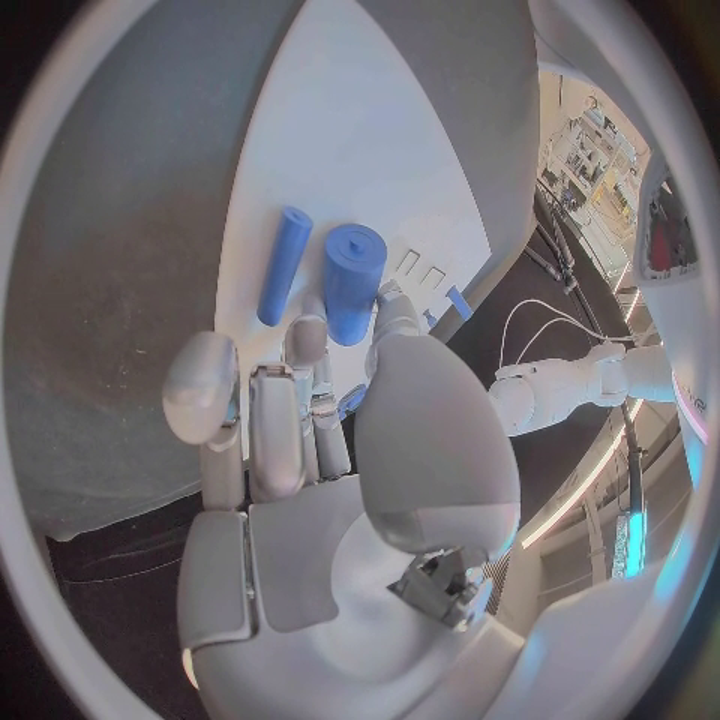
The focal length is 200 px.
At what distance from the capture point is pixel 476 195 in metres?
0.156

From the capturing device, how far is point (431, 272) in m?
0.170

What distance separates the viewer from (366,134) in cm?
7.2

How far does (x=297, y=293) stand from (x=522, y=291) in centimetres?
80.2

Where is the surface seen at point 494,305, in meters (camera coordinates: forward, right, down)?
(0.635, 0.522, -0.159)

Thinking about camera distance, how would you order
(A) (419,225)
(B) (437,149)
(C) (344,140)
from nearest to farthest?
(C) (344,140) → (B) (437,149) → (A) (419,225)

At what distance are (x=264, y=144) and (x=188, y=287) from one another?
6.4 centimetres

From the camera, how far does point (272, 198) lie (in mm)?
72

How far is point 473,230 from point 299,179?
0.220 m

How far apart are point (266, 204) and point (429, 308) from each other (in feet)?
0.823

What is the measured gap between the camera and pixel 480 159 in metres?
0.122

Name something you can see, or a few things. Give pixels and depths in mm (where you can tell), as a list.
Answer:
- thin blue peg (284, 266): 85 mm
- thick blue cylinder (354, 276)

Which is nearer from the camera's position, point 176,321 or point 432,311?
point 176,321

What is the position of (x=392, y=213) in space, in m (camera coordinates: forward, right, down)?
(0.119, 0.026, -0.076)

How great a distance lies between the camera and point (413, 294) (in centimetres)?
18.5

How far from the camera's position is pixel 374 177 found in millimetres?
93

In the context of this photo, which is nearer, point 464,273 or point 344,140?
point 344,140

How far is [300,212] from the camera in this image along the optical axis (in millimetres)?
82
